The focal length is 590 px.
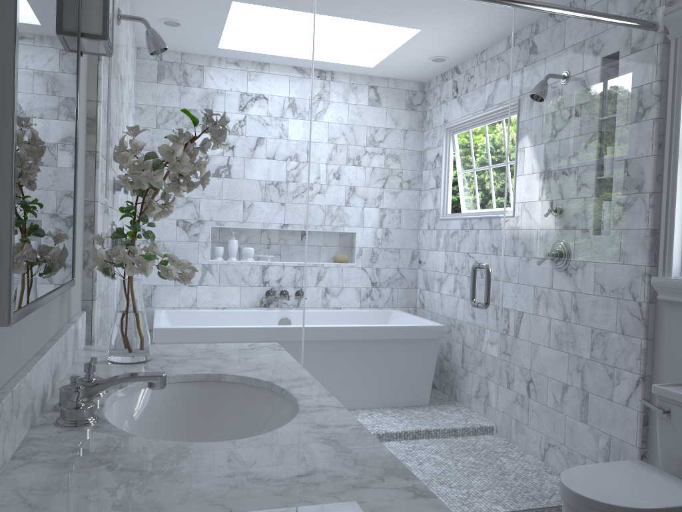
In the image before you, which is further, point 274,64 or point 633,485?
point 274,64

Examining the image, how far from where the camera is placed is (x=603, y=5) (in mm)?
2914

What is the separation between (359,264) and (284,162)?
144cm

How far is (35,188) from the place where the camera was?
3.42 ft

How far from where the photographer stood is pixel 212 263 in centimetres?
613

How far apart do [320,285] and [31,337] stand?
498cm

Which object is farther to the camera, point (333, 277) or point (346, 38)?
point (346, 38)

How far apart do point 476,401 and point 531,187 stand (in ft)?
7.02

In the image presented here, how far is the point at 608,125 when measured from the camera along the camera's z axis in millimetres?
5895

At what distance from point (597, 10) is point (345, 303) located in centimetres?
381

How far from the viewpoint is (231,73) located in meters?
6.94

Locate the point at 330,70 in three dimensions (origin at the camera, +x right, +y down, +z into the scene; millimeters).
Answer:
(-124, -2233, 7110)

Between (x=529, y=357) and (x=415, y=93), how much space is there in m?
3.64

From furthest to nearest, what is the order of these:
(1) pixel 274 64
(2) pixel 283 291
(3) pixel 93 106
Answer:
1. (1) pixel 274 64
2. (2) pixel 283 291
3. (3) pixel 93 106

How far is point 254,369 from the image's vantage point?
164 centimetres

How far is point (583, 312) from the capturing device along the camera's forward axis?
5.11 metres

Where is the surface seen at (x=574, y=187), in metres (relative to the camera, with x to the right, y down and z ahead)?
(2.22, -0.66, 5.63)

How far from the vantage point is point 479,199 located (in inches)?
250

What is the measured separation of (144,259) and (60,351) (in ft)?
1.10

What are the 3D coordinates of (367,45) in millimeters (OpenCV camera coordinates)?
(317, -2535, 7126)

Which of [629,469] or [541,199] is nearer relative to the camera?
[629,469]

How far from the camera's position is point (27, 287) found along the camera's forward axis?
3.28ft

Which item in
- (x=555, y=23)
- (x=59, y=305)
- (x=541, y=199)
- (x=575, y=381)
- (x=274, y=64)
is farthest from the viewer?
(x=274, y=64)
